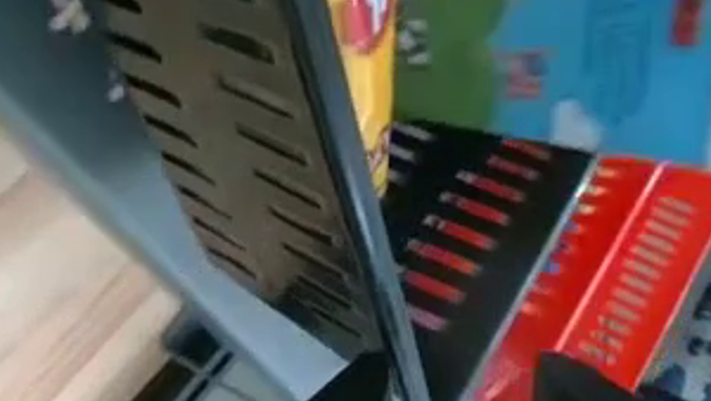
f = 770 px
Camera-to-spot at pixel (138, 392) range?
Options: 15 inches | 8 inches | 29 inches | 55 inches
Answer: 15 inches
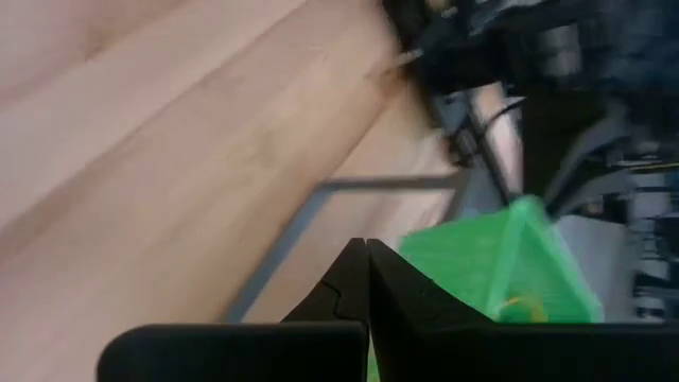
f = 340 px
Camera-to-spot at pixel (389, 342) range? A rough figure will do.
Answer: 3 inches
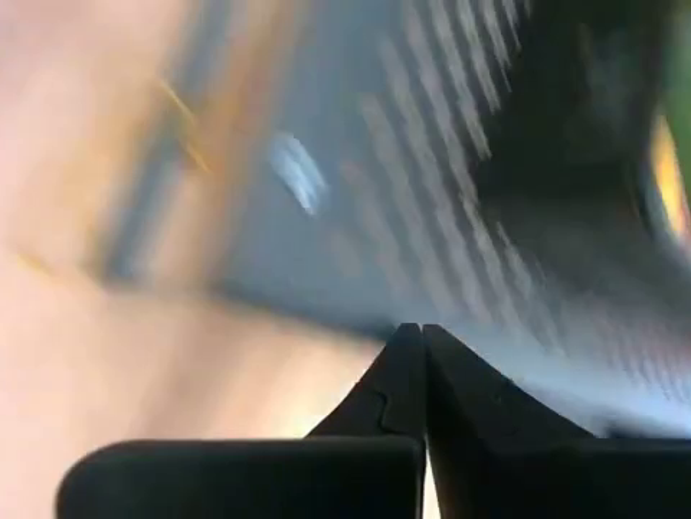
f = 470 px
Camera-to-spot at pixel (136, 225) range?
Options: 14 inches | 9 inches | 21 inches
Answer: 9 inches
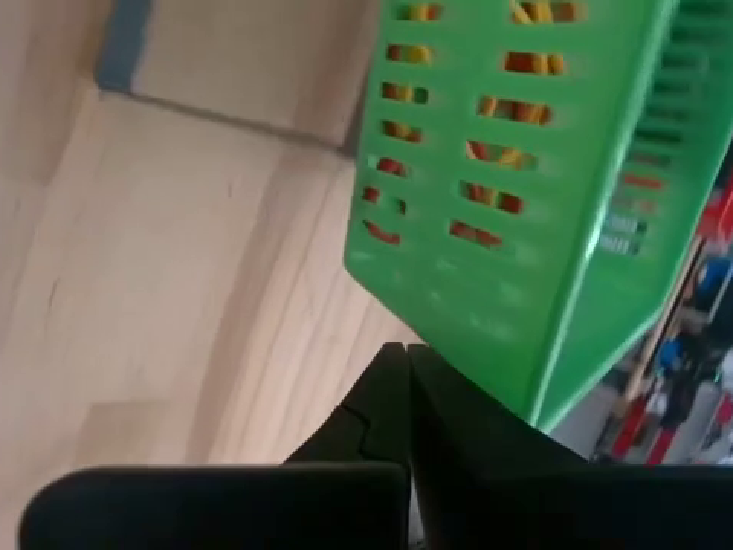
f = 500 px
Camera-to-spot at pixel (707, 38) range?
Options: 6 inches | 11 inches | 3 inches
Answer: 6 inches
